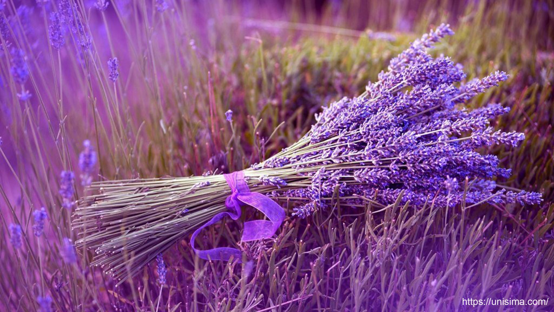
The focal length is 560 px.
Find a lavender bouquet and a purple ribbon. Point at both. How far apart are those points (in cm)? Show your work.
Lavender bouquet: at (326, 164), depth ~ 51.5 cm
Purple ribbon: at (235, 214), depth ~ 51.6 cm
Difference in the image plane ~ 9.6 cm
Depth difference = 51.6 - 51.5 = 0.1 cm
Total distance = sqrt(difference in the image plane**2 + depth difference**2) = sqrt(9.6**2 + 0.1**2) = 9.6 cm
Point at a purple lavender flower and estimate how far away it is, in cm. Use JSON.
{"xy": [481, 85], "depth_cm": 50.4}
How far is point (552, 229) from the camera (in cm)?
51.3
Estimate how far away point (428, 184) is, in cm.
48.6
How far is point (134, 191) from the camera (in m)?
0.52
